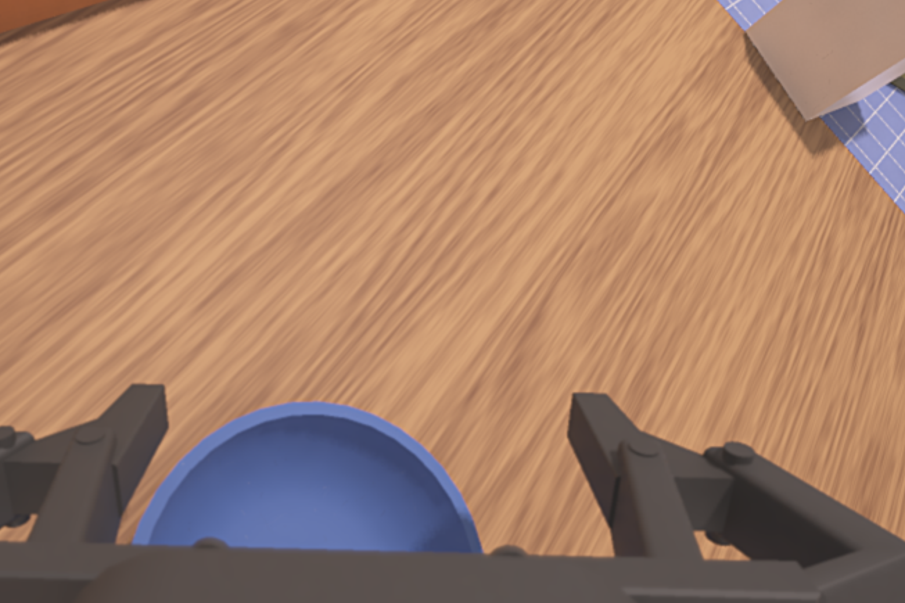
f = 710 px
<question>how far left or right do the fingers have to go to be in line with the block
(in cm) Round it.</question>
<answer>20cm to the right</answer>
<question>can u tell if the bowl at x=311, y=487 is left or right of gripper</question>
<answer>Left</answer>
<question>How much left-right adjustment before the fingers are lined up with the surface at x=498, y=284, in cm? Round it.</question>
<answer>4cm to the right</answer>
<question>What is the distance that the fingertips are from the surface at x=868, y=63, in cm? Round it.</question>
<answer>29cm</answer>
